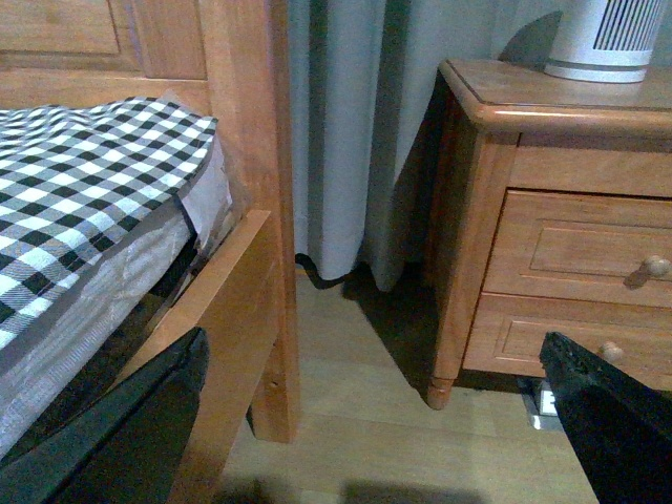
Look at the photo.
Which is closer: the spot at (453, 309), the wooden bed frame post at (247, 158)? Answer: the wooden bed frame post at (247, 158)
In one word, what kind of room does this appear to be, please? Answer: Bedroom
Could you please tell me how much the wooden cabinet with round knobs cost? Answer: I'm sorry, but the photo can't show what the cabinet cost.
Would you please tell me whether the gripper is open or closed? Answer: The gripper is open, with its two dark fingers wide apart.
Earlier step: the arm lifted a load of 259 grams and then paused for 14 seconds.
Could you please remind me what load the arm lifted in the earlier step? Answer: 259 grams
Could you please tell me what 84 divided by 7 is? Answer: It is 12
